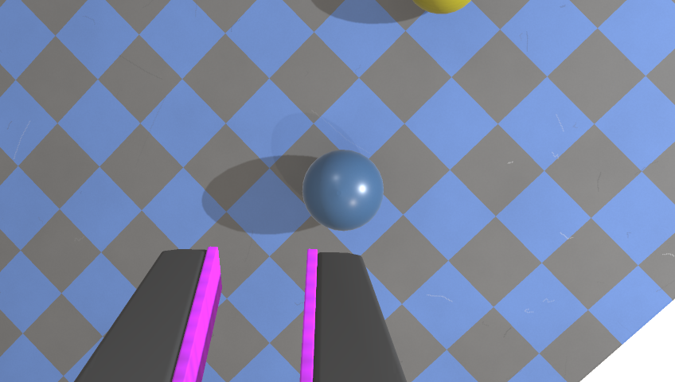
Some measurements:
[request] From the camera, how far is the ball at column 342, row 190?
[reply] The depth is 29.8 cm.
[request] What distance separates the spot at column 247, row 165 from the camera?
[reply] Estimated at 34.6 cm.
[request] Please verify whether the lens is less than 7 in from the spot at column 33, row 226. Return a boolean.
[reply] false
